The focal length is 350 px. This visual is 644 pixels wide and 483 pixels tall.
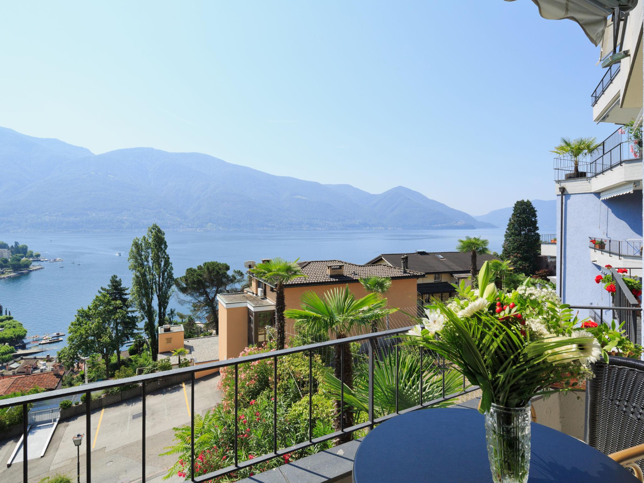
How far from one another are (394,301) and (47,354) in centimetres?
4321

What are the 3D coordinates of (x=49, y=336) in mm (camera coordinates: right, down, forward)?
(-36817, 12910, 47469)

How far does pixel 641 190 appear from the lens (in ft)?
29.0

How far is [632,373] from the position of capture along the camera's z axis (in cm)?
127

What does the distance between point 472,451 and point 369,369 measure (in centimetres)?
95

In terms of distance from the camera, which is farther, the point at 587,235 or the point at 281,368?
the point at 587,235

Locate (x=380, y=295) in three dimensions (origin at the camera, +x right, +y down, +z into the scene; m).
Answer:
(2.44, 2.24, 14.52)

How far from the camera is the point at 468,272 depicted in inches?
920

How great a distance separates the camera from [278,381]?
253 inches

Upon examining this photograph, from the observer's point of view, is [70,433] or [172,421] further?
[70,433]

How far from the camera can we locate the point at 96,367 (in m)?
25.6

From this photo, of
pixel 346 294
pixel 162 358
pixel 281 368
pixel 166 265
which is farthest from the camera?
pixel 166 265

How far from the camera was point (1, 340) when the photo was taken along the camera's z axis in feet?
125

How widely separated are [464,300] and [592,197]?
1292cm

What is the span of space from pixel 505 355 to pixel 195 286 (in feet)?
104

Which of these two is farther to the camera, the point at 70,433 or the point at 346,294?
the point at 70,433

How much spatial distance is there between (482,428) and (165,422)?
52.0 feet

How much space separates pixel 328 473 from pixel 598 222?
12515 mm

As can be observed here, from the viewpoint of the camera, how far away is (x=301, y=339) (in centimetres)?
955

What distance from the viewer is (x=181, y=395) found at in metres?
17.2

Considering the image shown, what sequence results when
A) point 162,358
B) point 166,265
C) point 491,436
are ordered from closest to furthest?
point 491,436, point 162,358, point 166,265

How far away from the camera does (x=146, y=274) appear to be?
26172 millimetres

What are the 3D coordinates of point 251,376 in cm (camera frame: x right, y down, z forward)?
(-125, 242, 626)
